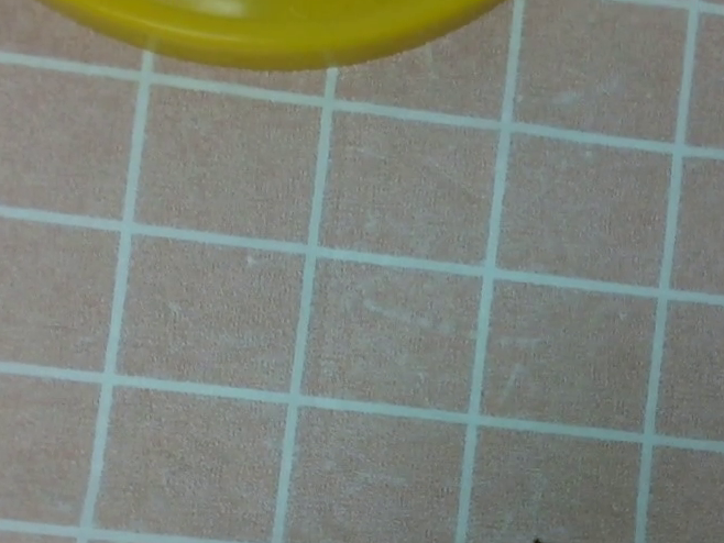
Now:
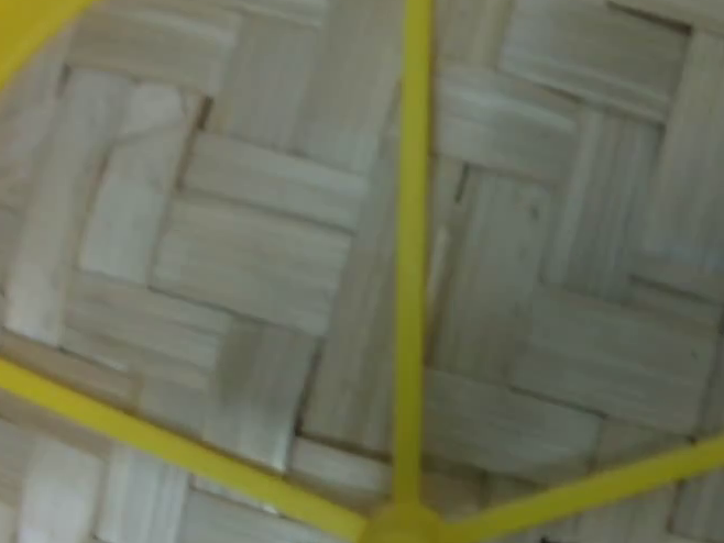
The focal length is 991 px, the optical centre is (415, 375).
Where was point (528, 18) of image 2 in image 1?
out of view
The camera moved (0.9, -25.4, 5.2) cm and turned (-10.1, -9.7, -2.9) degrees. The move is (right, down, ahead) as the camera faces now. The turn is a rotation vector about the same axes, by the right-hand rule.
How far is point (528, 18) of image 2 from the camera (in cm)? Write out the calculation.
Same point in image 1: out of view, so can't triangulate
Estimated depth ≈ 15.4 cm
